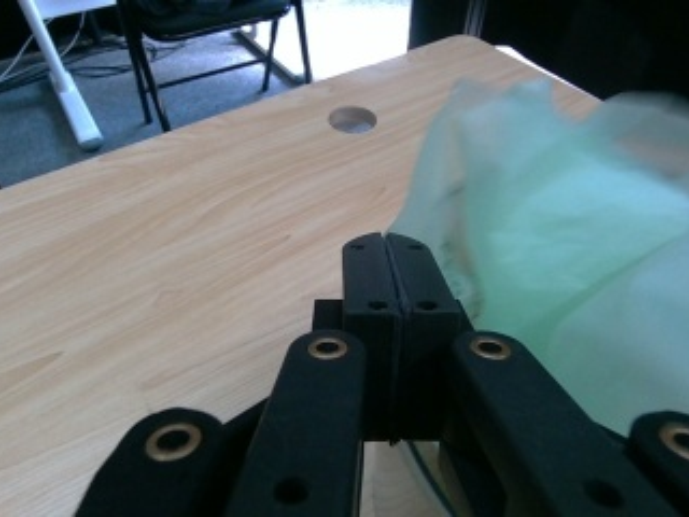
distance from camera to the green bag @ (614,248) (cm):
13.5
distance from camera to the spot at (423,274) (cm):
9.6
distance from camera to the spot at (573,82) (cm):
145.5
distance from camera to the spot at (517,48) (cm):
157.6
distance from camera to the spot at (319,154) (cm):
44.2
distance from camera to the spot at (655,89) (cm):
124.3
